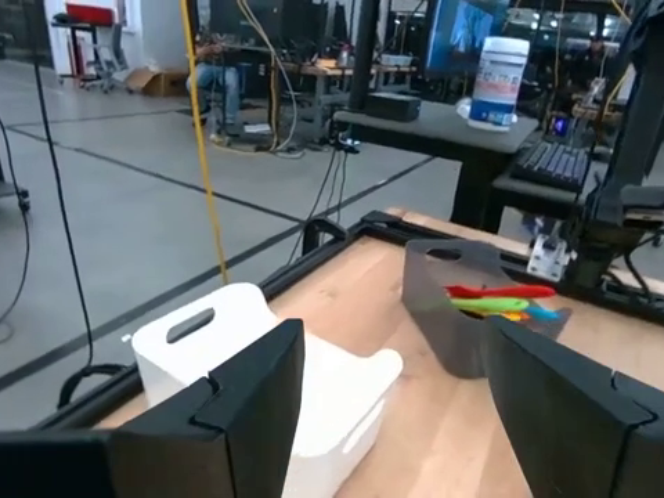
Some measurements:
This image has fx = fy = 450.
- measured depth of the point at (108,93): 6.02 metres.
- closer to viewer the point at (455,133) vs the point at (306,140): The point at (455,133).
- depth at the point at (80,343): 1.72 metres.
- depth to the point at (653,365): 0.53 metres.
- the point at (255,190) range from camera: 3.60 metres.
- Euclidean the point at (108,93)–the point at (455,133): 6.18 metres.
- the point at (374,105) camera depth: 1.14 metres.
